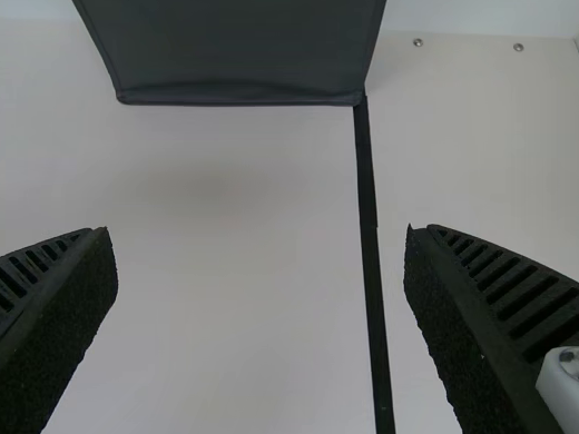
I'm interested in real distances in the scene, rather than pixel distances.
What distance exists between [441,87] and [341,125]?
0.486 feet

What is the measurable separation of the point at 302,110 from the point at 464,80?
0.22 metres

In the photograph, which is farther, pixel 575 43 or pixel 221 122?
pixel 575 43

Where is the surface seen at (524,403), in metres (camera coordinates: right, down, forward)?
(0.034, 0.027, 0.063)

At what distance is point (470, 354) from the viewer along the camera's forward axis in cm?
7.8

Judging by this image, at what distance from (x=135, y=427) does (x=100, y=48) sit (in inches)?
14.79

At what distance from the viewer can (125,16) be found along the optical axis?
1.346 ft

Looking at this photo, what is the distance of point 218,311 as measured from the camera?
42.9 centimetres

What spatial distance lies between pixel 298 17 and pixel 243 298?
0.908 ft

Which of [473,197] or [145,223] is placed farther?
[473,197]

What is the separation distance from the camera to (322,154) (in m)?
0.51

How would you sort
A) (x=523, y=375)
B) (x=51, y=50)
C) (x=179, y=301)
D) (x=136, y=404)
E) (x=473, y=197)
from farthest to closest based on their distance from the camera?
1. (x=51, y=50)
2. (x=473, y=197)
3. (x=179, y=301)
4. (x=136, y=404)
5. (x=523, y=375)

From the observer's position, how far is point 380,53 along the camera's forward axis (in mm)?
577

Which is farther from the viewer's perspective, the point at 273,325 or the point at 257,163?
the point at 257,163

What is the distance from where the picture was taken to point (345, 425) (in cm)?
39.2

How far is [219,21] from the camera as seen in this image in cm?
41.1

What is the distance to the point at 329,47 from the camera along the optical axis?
451 millimetres

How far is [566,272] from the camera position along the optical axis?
18.23 inches

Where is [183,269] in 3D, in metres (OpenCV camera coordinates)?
(-0.108, 0.053, 0.445)

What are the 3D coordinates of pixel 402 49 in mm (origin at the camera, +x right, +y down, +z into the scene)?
(152, -225, 581)

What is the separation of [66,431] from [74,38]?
46.8 cm

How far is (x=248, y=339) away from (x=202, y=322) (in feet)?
0.16

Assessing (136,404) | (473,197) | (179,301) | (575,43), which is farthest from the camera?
(575,43)
